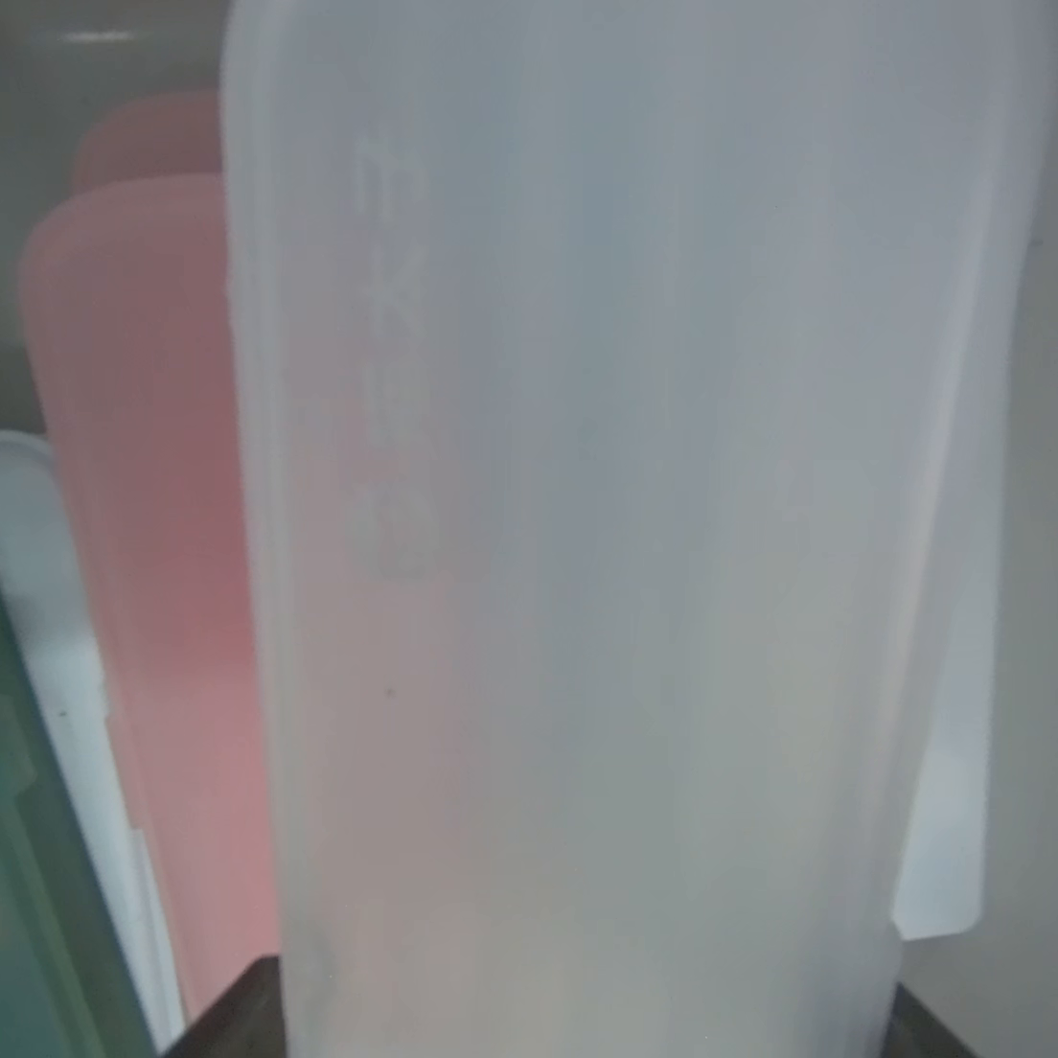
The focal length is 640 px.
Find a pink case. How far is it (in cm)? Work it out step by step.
Position in the image: (128, 257)
Opposite edges: (117, 184), (175, 952)
Apparent size = sqrt((175 - 117)^2 + (952 - 184)^2) = 770 px
Real size ≈ 15.9 cm
Distance = focal length * real size / apparent size = 640 * 15.9 / 770 = 13.2 cm
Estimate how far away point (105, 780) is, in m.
0.143
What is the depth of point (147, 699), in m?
0.141
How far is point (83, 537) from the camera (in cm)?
13.3
